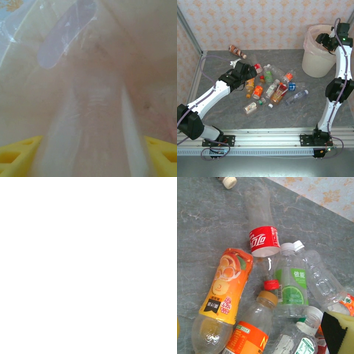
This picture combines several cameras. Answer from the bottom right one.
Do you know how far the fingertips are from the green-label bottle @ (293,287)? 206 mm
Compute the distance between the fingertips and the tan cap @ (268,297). 184 mm
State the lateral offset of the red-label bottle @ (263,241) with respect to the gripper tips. 27 mm to the right
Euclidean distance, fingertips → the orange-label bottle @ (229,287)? 143 mm
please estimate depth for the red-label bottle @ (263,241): 286 mm
